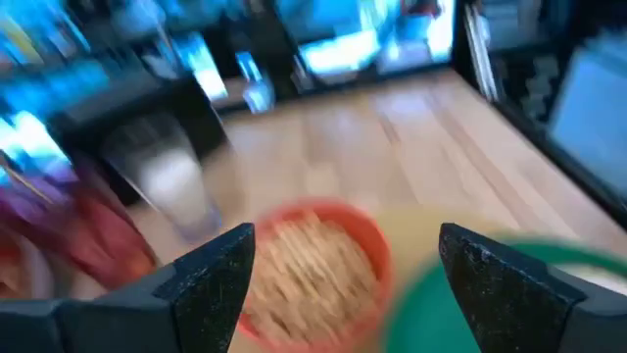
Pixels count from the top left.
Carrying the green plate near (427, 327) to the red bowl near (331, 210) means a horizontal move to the left in the frame.
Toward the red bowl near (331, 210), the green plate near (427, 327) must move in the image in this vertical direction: up.
